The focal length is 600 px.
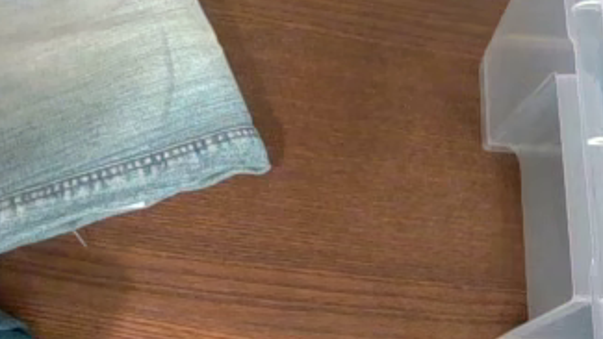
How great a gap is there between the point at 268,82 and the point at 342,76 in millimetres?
43

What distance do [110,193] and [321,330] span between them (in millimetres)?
124

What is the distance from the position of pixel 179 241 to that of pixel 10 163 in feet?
0.299

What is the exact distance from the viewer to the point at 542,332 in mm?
246

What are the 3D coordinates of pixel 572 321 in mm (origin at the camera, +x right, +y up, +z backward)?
(94, -53, -215)

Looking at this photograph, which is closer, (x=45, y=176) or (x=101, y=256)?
(x=45, y=176)

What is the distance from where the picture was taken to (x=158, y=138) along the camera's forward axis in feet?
0.955

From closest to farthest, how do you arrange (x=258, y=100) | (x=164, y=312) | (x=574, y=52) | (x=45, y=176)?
(x=574, y=52)
(x=45, y=176)
(x=164, y=312)
(x=258, y=100)

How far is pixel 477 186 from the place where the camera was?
334mm

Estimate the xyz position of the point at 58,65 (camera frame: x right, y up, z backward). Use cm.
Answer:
(-12.1, 5.2, -29.3)

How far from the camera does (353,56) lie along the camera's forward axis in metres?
0.356

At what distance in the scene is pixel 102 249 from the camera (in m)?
0.305

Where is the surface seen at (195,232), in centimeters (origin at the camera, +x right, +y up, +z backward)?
(-5.6, -3.3, -31.3)

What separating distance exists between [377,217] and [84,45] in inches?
6.91

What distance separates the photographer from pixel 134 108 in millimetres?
293

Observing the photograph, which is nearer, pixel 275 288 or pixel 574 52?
pixel 574 52

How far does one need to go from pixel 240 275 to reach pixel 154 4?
0.493ft

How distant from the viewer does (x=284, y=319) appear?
301 millimetres

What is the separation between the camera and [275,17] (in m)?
0.362

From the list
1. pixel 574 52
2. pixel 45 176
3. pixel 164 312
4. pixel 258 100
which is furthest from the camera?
pixel 258 100

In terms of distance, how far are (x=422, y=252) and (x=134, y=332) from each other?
153 mm

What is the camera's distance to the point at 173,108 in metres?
0.299
